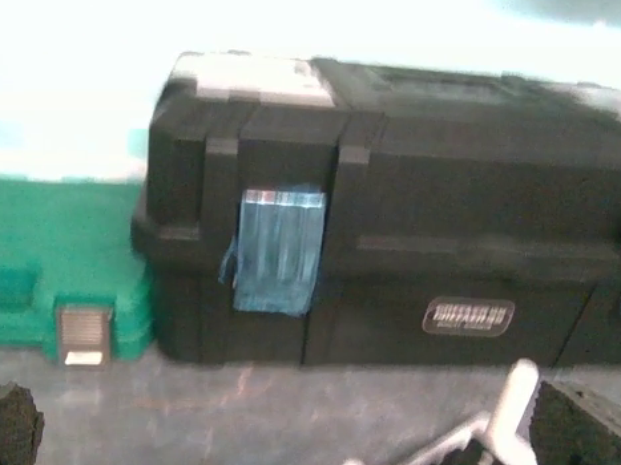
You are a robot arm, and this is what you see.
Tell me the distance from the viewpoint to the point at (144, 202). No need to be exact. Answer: About 32 centimetres
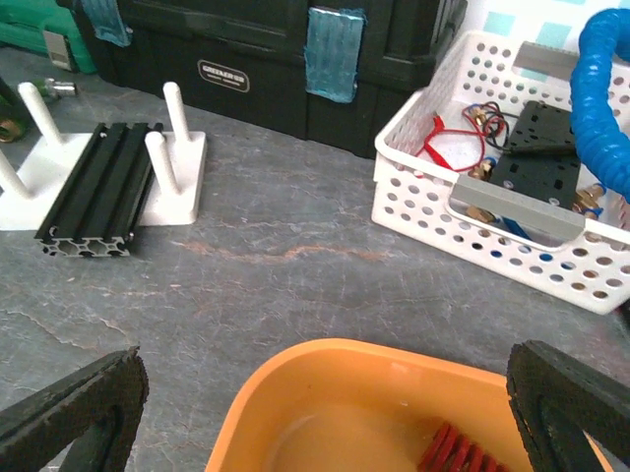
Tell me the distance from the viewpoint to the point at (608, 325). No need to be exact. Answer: About 27 centimetres
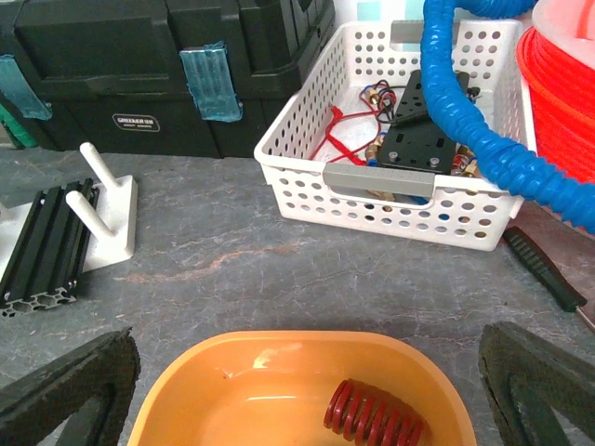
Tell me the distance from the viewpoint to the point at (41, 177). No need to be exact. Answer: About 46 centimetres
